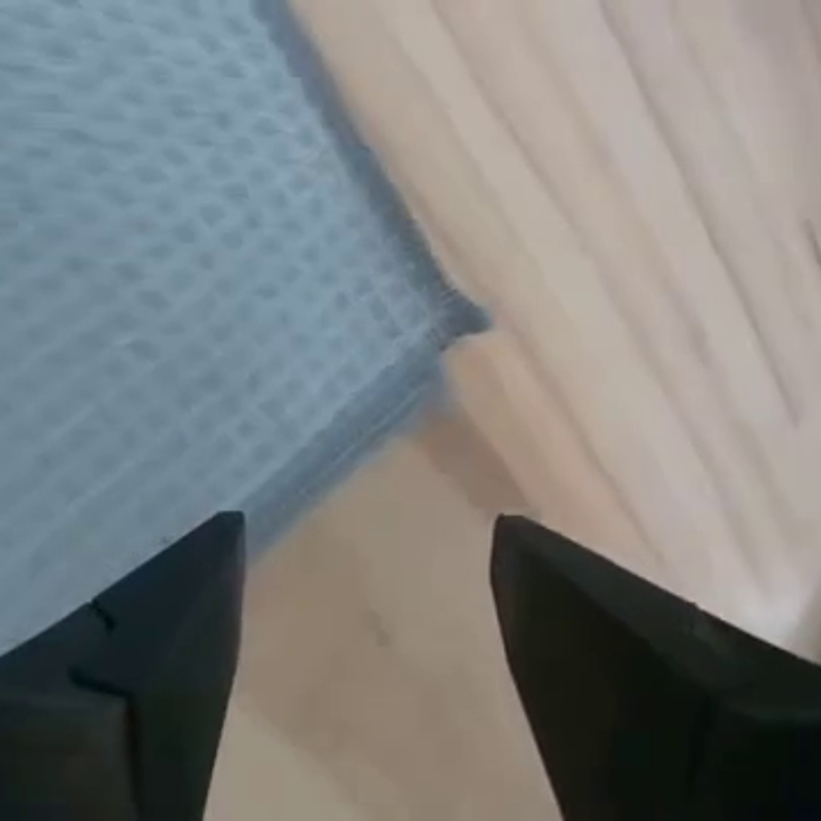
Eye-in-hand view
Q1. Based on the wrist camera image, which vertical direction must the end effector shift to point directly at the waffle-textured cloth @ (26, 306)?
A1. In the camera picture, the jaws need to travel toward the waffle-textured cloth by going up.

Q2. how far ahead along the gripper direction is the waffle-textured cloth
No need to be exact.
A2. Along where the gripper points, the separation between its tips and the waffle-textured cloth is 4 cm.

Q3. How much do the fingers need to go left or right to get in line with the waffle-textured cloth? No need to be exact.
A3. Compared with the fingertips, the waffle-textured cloth sits off to the side by 7 cm left.

